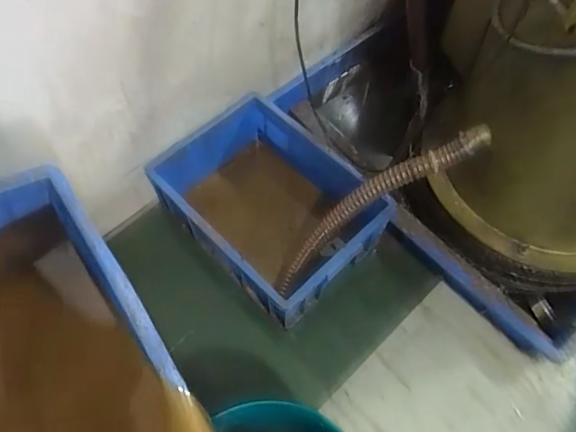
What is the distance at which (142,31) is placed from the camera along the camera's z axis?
0.906m

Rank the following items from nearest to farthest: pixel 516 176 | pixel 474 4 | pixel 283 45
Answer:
pixel 516 176
pixel 474 4
pixel 283 45

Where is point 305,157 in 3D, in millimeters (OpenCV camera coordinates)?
(45, -147, 1206)

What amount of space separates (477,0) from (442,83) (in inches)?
8.16

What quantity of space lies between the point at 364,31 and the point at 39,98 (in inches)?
33.60

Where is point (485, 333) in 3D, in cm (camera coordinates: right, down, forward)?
(44.7, 26.6, 108.5)

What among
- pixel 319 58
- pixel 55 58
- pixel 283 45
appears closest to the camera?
pixel 55 58

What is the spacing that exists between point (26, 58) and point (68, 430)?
0.611m

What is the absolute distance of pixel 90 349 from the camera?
1.819 ft

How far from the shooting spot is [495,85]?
2.837ft

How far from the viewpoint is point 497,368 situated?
1.046 meters

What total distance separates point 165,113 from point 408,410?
2.743ft

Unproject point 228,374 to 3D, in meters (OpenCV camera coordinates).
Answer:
(-0.133, 0.352, 1.063)

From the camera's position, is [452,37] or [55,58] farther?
[452,37]

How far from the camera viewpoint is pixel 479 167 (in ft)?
3.196

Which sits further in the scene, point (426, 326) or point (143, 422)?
point (426, 326)

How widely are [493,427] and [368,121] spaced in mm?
1258

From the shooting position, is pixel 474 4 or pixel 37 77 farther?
pixel 474 4

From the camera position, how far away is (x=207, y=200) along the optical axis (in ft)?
4.025

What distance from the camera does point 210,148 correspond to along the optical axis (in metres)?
1.199

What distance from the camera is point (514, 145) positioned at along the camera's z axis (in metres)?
0.904

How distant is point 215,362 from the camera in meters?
1.073

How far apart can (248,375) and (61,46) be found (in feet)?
2.472
